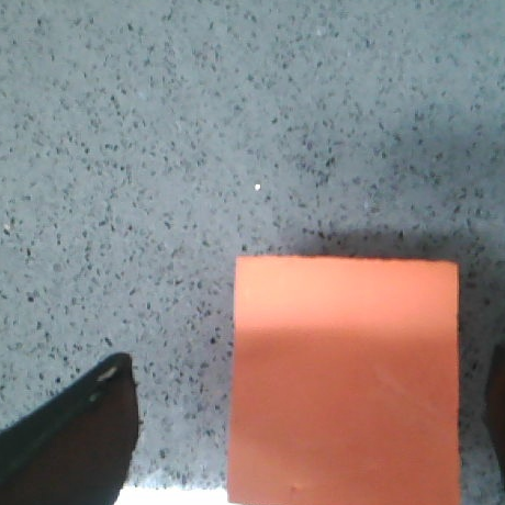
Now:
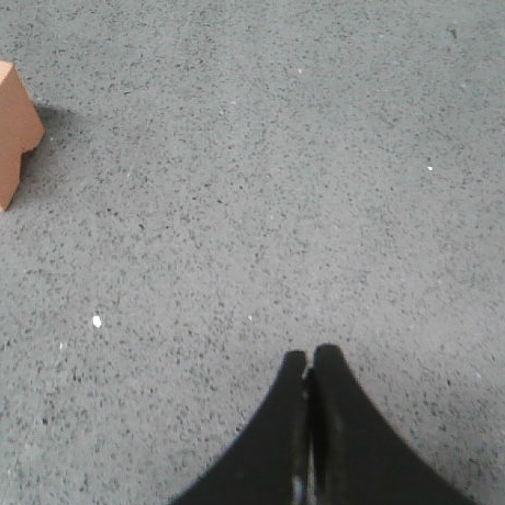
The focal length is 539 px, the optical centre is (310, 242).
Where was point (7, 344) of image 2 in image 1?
out of view
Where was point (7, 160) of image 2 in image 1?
out of view
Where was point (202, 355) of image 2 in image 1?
out of view
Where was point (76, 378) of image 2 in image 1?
out of view
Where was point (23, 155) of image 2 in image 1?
out of view
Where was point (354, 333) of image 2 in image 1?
out of view
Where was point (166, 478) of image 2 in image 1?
out of view
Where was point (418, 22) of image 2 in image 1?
out of view
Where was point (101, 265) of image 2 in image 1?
out of view
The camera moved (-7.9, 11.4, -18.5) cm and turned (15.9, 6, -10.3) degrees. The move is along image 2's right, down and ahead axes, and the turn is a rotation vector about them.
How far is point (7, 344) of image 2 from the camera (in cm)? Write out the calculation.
Match in image 1: out of view, so can't triangulate
Estimated depth: about 29.1 cm
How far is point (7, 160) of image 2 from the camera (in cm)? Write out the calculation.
Match in image 1: out of view, so can't triangulate
Estimated depth: about 31.2 cm
